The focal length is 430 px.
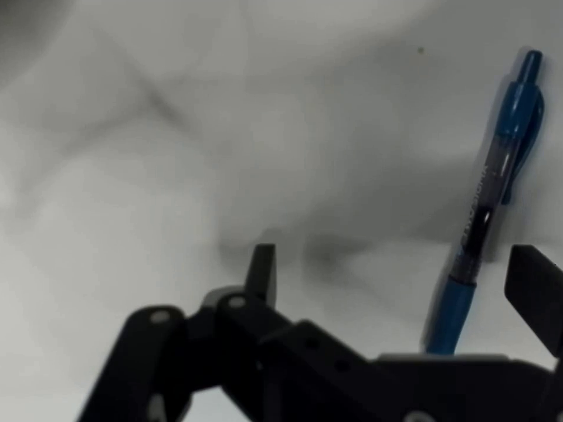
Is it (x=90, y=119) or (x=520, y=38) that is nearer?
(x=520, y=38)

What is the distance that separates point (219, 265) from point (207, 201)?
29 millimetres

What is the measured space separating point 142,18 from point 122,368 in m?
0.120

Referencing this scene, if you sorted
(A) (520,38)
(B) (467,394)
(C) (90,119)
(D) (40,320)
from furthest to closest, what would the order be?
1. (D) (40,320)
2. (C) (90,119)
3. (A) (520,38)
4. (B) (467,394)

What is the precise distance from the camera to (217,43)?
6.13 inches

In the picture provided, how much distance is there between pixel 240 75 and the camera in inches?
6.24

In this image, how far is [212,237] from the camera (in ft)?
0.593

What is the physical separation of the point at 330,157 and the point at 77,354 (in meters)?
0.149

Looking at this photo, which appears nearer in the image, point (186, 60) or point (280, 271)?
point (186, 60)

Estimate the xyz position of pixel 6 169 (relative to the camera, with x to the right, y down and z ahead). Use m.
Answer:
(-0.110, -0.017, 0.181)

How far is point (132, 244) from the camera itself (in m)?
0.185

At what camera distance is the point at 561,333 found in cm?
12.2

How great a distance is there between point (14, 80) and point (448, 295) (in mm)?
188

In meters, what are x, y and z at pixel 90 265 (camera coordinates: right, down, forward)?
(-0.082, 0.023, 0.191)

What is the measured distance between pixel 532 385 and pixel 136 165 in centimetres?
15.0

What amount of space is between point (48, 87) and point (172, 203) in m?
0.062

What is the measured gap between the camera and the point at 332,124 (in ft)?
0.526

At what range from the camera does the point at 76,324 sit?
20.2 centimetres

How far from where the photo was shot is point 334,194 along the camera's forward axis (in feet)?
0.555

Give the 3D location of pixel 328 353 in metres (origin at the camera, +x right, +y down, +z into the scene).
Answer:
(0.010, 0.029, 0.088)

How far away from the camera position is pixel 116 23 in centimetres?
15.7

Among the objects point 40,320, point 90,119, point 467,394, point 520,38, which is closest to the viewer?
point 467,394

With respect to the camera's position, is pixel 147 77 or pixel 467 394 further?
pixel 147 77
